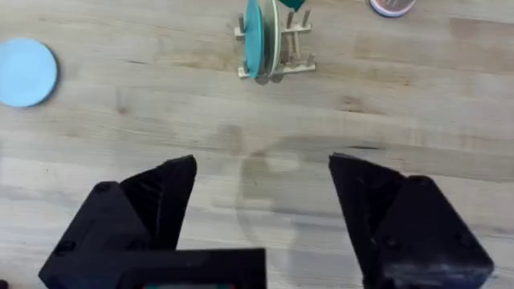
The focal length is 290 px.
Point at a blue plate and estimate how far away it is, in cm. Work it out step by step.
Pixel: (26, 72)
Opposite edges: (30, 38), (30, 107)
Apparent size = 107 − 38 = 69 px
Physical size ≈ 11.5 cm
Distance from the camera = focal length × physical size / apparent size = 290 × 11.5 / 69 = 48.3 cm
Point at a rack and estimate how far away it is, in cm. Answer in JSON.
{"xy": [299, 68], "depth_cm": 47.7}
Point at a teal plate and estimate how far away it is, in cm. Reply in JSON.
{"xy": [254, 38], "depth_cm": 40.9}
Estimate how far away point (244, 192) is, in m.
0.483
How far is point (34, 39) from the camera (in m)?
0.493
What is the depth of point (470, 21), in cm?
50.2
